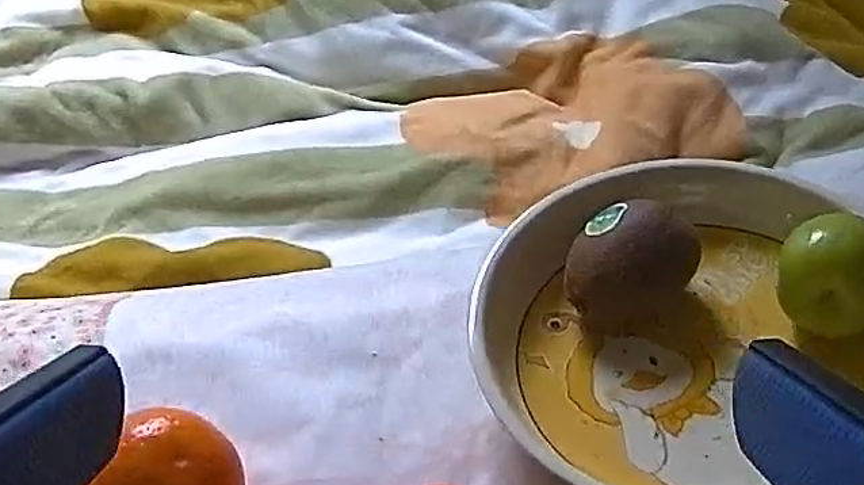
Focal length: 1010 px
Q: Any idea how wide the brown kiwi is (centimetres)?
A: The breadth of the brown kiwi is about 6 cm.
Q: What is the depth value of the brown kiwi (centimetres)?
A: The camera sees the brown kiwi at a depth of 42 cm.
